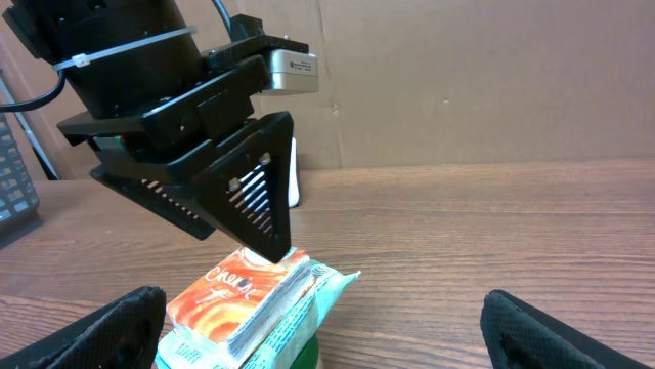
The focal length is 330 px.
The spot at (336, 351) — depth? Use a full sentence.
The spot at (336, 351) lies at roughly 29.2 cm from the camera.
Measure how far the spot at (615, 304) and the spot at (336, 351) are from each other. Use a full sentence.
The actual distance between the spot at (615, 304) and the spot at (336, 351) is close to 24.8 cm.
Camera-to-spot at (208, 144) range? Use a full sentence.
The spot at (208, 144) has a depth from the camera of 12.9 cm.
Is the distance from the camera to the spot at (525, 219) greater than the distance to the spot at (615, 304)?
Yes.
